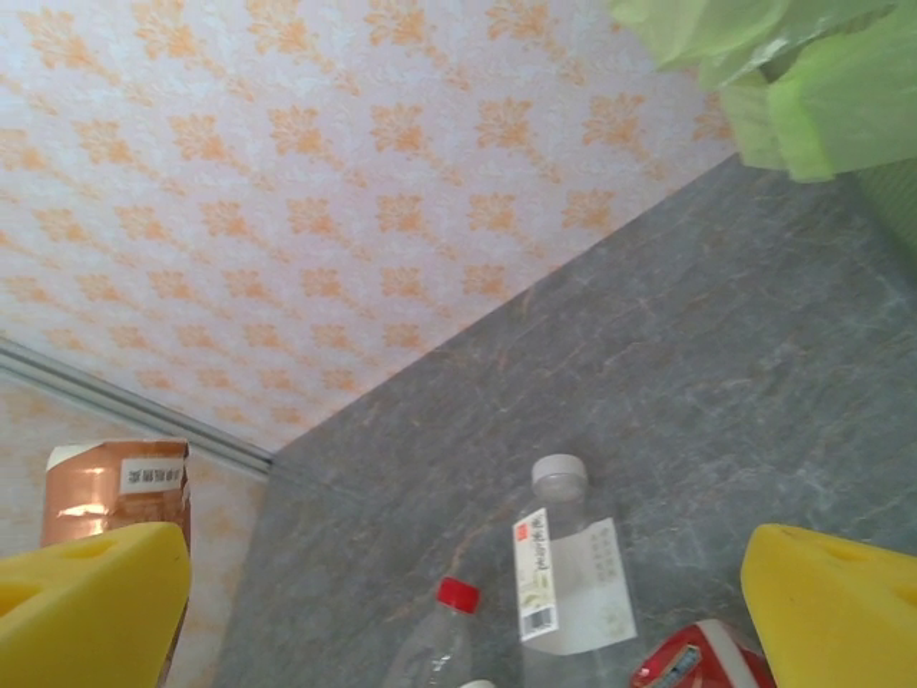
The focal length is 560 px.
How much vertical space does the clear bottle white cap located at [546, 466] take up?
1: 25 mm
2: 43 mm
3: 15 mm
2

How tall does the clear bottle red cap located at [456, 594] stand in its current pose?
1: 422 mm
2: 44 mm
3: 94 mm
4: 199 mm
2

